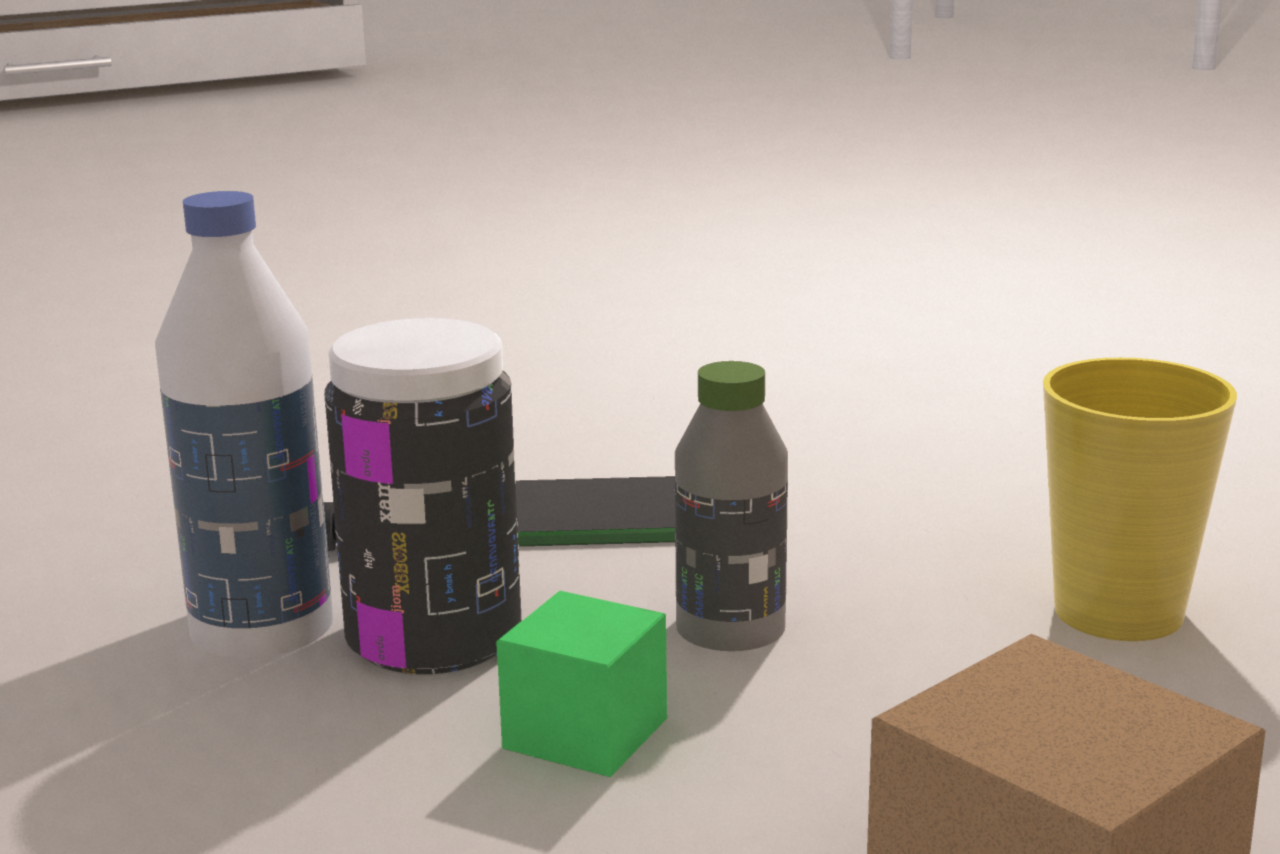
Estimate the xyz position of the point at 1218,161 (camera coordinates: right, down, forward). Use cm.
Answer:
(56.2, -25.8, 172.4)

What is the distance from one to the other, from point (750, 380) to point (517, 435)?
0.316 meters

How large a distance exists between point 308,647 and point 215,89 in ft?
4.935

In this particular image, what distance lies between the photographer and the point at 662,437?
105.8 cm

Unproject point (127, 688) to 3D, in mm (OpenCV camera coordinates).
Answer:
(-226, 115, 784)

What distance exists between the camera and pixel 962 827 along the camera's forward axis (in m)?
0.570

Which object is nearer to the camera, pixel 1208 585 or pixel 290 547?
pixel 290 547

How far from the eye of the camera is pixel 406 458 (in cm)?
74.8

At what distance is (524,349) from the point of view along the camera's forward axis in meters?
1.218

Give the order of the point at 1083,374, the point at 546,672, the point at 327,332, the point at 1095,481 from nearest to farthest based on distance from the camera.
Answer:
the point at 546,672
the point at 1095,481
the point at 1083,374
the point at 327,332

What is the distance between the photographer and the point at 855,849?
661 mm

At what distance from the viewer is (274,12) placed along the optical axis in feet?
7.024

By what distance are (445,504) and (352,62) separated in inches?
61.04

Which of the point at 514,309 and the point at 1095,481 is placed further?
the point at 514,309

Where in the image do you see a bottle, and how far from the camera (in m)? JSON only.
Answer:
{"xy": [731, 514], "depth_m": 0.783}

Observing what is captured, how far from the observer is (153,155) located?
1.827 m

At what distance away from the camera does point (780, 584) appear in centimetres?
80.9

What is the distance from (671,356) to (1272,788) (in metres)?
0.584
